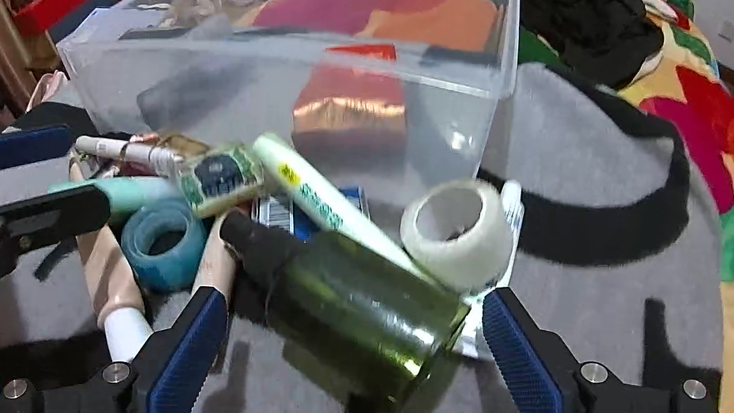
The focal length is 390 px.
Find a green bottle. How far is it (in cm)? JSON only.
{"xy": [357, 311], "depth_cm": 10.0}
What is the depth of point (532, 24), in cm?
47.3
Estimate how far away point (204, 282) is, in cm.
13.8
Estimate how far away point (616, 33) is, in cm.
47.9
